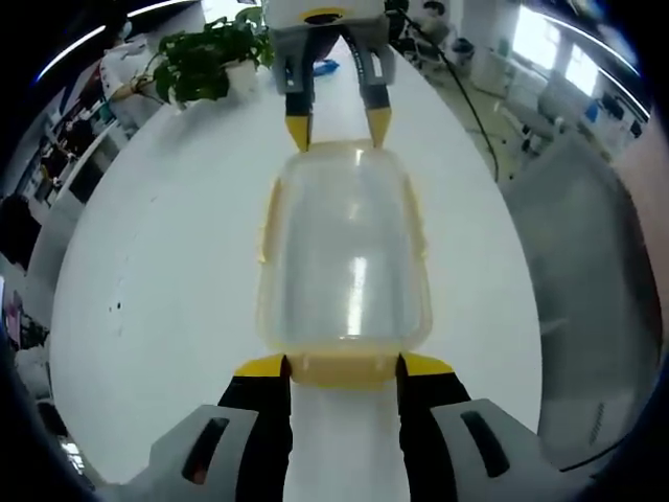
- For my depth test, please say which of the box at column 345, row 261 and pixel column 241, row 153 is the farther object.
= pixel column 241, row 153
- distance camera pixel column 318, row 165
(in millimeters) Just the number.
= 264
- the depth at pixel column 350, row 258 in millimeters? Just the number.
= 216
